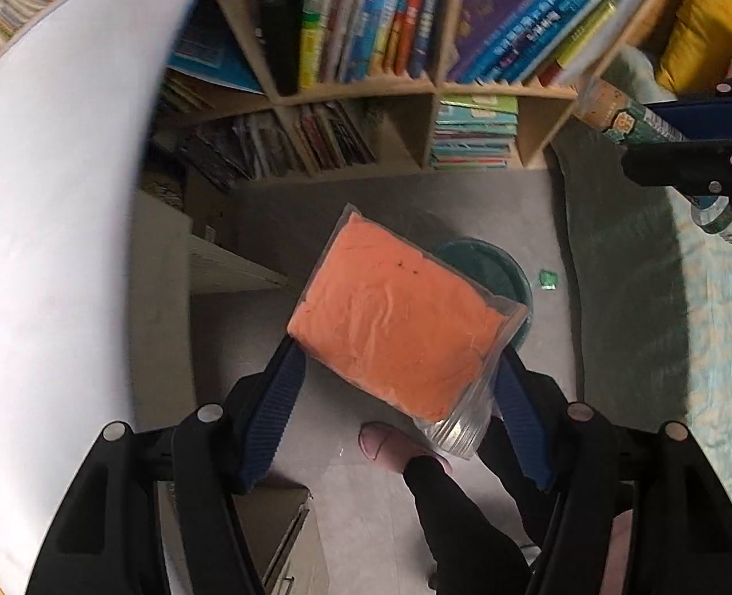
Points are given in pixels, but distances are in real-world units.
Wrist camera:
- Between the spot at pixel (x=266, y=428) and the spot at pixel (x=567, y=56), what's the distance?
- approx. 633mm
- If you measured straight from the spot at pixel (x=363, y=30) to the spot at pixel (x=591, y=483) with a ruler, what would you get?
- approx. 533mm
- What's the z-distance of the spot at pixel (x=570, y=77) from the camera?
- approx. 459mm
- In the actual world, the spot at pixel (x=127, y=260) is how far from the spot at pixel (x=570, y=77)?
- approx. 681mm
